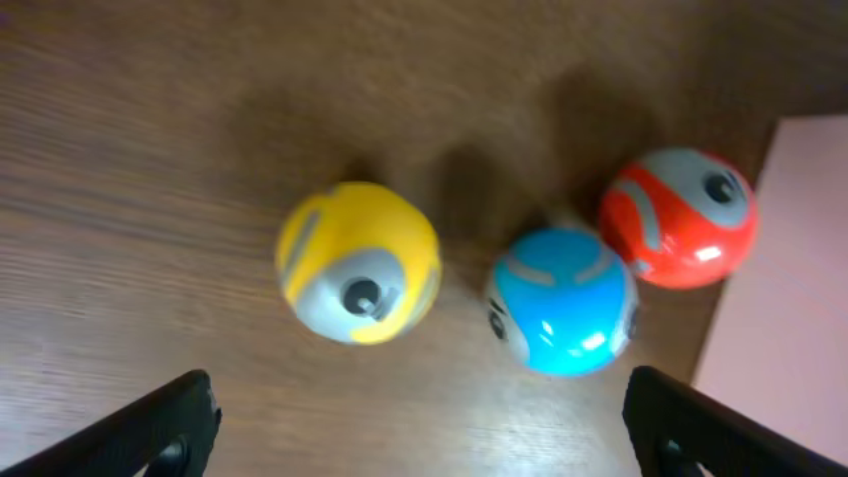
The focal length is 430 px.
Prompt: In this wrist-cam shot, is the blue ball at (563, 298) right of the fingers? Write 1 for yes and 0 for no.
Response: 1

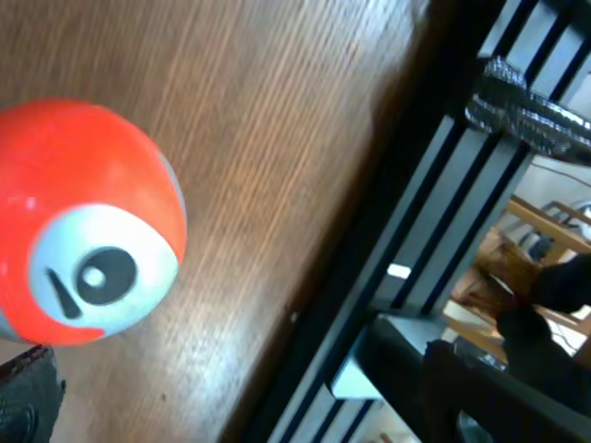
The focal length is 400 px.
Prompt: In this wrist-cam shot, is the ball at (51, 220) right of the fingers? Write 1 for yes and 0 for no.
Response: 0

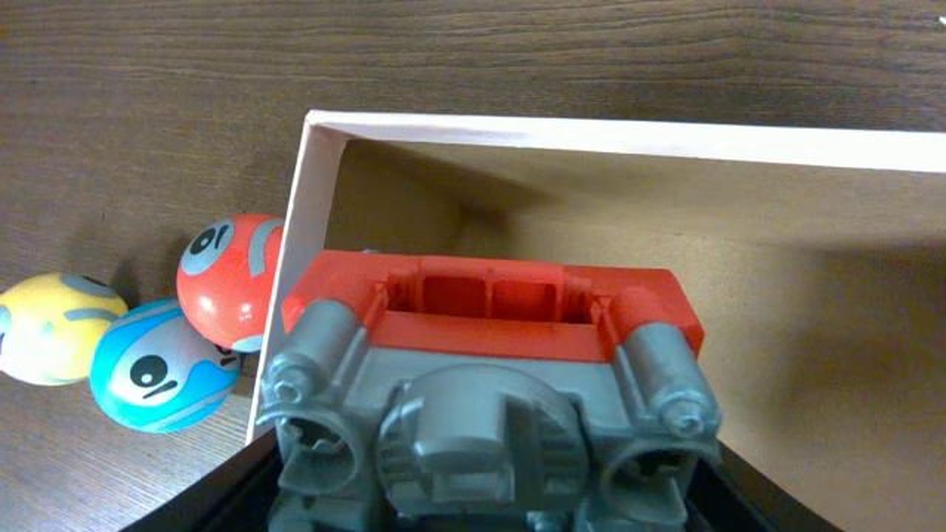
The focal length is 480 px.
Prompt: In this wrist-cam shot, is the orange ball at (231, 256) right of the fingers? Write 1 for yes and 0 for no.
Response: 0

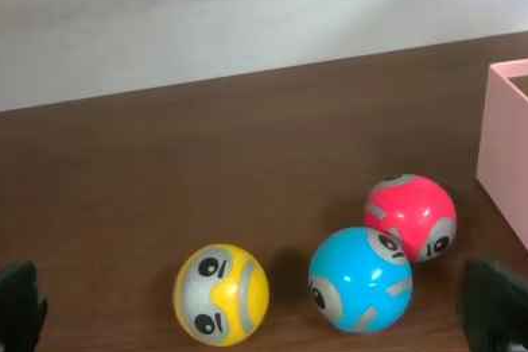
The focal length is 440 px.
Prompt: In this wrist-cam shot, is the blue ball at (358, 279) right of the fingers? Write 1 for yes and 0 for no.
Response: 1

